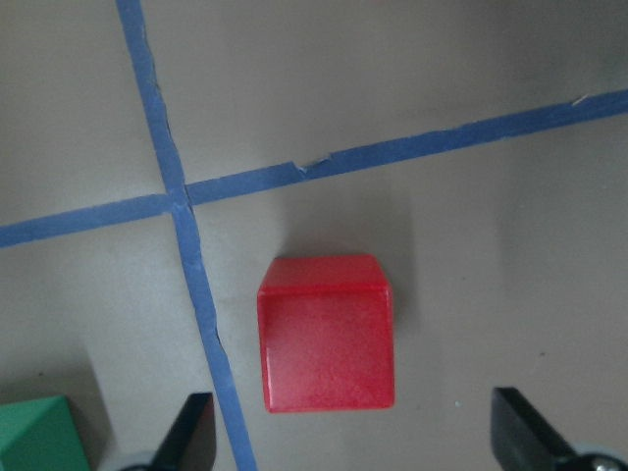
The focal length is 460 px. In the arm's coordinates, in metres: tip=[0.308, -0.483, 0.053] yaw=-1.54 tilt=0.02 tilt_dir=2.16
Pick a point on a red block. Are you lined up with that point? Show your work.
Red block: at (324, 306)
Where the gripper would land: (348, 386)
Gap right in the image ≈ -0.008 m
Gap up in the image ≈ 0.031 m
Image right, in the arm's axes = (cos(yaw), sin(yaw)) = (cos(-1.54), sin(-1.54)) = (0.031, -1.000)
Image up, in the arm's axes = (-sin(yaw), cos(yaw)) = (1.000, 0.031)
Move = gap right × image right + gap up × image up = -0.008 × (0.031, -1.000) + 0.031 × (1.000, 0.031) = (0.031, 0.009) m
Goal = tip + move = (0.308, -0.483) + (0.031, 0.009) = (0.339, -0.474) m
Distance to move = √(0.031² + 0.009²) = 0.032 m
Lined up (within 0.02 m)? 0.032 ≥ 0.02, so no
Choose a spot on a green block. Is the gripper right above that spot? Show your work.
Green block: at (40, 441)
Where the gripper would land: (348, 386)
Gap right in the image ≈ -0.137 m
Gap up in the image ≈ -0.037 m
Image right, in the arm's axes = (cos(yaw), sin(yaw)) = (cos(-1.54), sin(-1.54)) = (0.031, -1.000)
Image up, in the arm's axes = (-sin(yaw), cos(yaw)) = (1.000, 0.031)
Move = gap right × image right + gap up × image up = -0.137 × (0.031, -1.000) + (-0.037) × (1.000, 0.031) = (-0.041, 0.136) m
Goal = tip + move = (0.308, -0.483) + (-0.041, 0.136) = (0.267, -0.347) m
Distance to move = √((-0.041)² + 0.136²) = 0.142 m
Lined up (within 0.02 m)? 0.142 ≥ 0.02, so no
